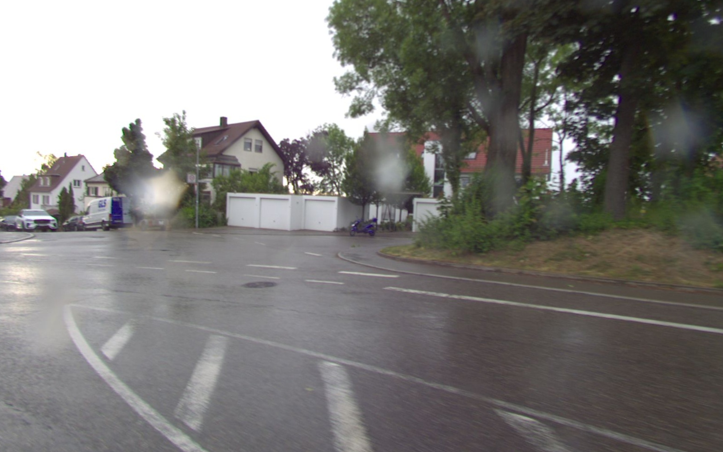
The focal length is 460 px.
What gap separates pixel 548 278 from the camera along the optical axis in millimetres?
9804

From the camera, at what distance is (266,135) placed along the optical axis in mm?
46993

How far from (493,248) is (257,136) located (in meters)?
38.8

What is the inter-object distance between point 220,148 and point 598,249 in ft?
128

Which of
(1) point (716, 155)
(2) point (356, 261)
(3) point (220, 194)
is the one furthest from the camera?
(3) point (220, 194)

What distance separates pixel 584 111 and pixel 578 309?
7.92m

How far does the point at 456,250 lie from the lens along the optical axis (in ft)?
41.8

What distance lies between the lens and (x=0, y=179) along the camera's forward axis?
135 ft

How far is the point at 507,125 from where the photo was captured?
1429cm

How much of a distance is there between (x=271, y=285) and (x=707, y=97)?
48.1ft

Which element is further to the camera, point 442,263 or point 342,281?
point 442,263

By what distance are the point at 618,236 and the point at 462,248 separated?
3.65m

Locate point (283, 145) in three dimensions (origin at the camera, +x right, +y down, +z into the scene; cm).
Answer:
(-838, -839, 4904)

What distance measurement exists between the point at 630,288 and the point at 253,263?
9037mm

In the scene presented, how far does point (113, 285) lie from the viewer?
9.29 metres

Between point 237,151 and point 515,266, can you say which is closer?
point 515,266

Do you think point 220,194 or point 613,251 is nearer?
point 613,251

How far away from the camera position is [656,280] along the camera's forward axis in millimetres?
8708

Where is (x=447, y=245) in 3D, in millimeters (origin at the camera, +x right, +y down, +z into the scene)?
(2448, 533, 13507)

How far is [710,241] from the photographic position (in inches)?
367

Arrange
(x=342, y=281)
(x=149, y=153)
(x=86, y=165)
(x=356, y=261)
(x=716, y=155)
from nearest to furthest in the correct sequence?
(x=342, y=281)
(x=356, y=261)
(x=716, y=155)
(x=149, y=153)
(x=86, y=165)

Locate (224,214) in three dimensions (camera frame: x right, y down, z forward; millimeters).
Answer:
(-12194, -979, 40428)

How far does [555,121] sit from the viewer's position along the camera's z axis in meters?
27.5
